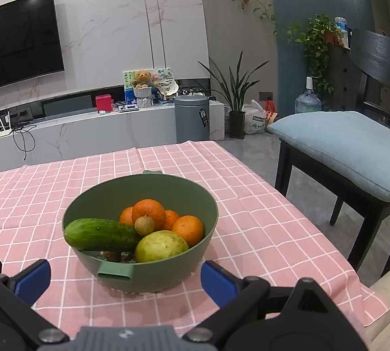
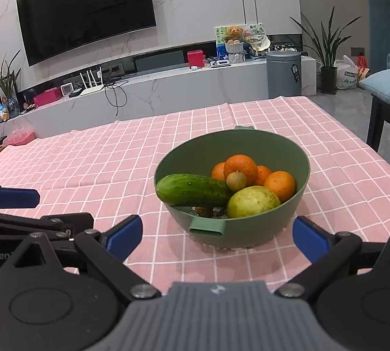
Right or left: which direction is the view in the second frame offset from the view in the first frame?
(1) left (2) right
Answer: (1)
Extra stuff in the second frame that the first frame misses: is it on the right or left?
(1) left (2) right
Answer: (1)
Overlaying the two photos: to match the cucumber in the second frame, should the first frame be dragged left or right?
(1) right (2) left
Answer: (1)
